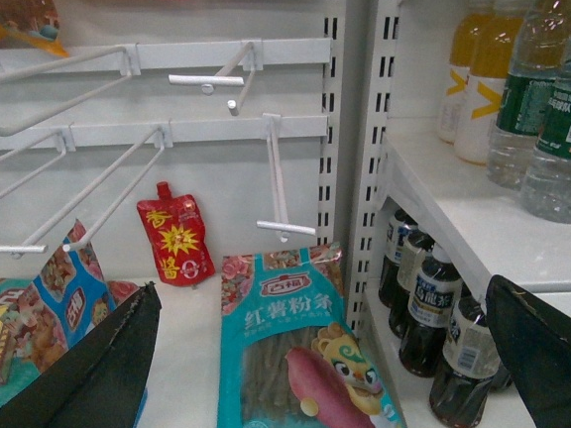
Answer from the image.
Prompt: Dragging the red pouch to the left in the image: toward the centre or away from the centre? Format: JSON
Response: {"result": "away from the centre"}

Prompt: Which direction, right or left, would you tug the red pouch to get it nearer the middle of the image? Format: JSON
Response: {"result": "right"}

